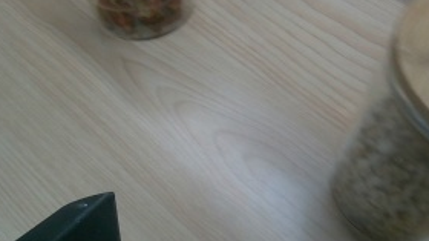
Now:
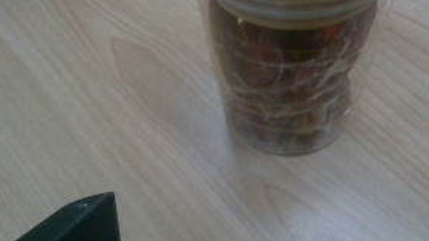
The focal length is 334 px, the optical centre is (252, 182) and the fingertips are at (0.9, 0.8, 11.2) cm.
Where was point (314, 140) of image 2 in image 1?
[161, 27]
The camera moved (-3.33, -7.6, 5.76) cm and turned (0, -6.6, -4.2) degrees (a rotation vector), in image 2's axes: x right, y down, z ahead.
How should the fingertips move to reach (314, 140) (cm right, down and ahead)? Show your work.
Match in image 1: (161, 27)
Lens distortion: small
Without the rotation = (161, 27) rotated by (0, 6.6, 4.2) degrees = (212, 26)
Shift in y = 26 − 140 = -114 px
Pixels from centre = 26 − 182 = -156 px
Depth = (focal length × move down − pixels from centre × move ahead) / shift = (334 × (-7.6) − (-156) × 5.76) / (-114) = (-2538.4 − (-898.56)) / (-114) = -1639.84 / (-114) = 14.4 cm
Right of the camera = (x − centre x) × depth / focal length = (314 − 252) × 14.4 / 334 = 2.7 cm
Down from the camera = (y − centre y) × depth / focal length = (140 − 182) × 14.4 / 334 = -1.8 cm
Offset = (right, down, depth) − fingertips = (2.7, -1.8, 14.4) − (0.9, 0.8, 11.2) = (1.8, -2.6, 3.2) cm
Would the fingertips close on that exact spot? no
